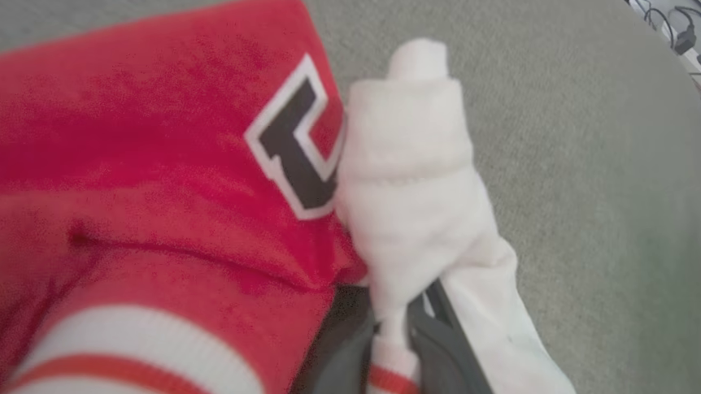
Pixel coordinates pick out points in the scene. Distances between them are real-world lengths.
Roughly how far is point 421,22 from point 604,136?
0.416ft

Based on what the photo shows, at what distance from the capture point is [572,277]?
0.17 meters

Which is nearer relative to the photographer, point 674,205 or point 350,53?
point 350,53

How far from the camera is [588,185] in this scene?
195mm

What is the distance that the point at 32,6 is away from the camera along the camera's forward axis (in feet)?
0.46

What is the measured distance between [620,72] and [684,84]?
99 mm

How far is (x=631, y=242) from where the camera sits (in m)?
0.20

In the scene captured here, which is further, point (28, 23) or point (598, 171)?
point (598, 171)

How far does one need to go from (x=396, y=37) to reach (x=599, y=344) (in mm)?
167

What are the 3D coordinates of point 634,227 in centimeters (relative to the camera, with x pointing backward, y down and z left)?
(-20.0, 1.7, -15.5)

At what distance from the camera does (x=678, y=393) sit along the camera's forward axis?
0.580ft

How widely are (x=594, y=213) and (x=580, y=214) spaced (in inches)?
0.45

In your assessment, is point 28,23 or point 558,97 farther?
point 558,97

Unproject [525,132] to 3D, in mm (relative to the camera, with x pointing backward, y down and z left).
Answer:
(-189, -32, -87)

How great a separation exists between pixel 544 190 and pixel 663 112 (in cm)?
16.5

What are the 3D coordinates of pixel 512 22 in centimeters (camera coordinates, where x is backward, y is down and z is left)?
(-22.4, -10.3, -9.5)

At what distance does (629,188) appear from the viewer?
210 mm

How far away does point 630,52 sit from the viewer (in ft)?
0.90

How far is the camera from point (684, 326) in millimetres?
195

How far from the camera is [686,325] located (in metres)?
0.20

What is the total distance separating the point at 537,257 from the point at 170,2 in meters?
0.18
